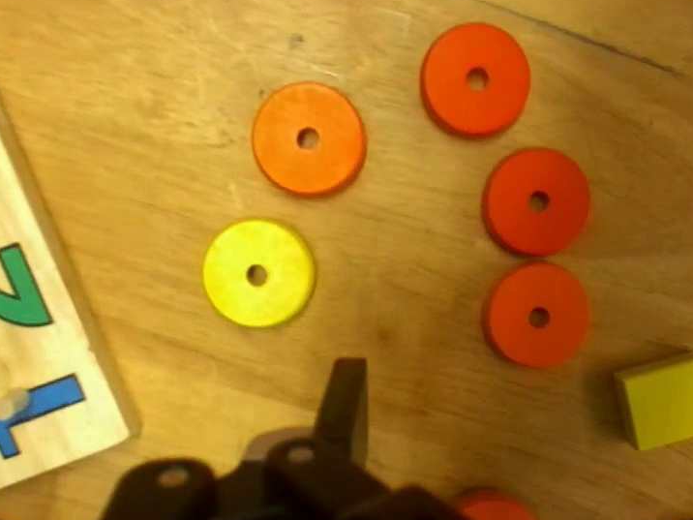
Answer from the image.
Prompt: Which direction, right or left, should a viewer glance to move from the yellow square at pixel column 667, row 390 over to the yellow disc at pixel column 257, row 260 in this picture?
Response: left

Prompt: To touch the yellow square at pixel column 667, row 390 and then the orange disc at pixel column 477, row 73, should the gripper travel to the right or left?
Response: left

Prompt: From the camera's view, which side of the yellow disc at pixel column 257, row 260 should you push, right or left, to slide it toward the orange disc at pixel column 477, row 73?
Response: left

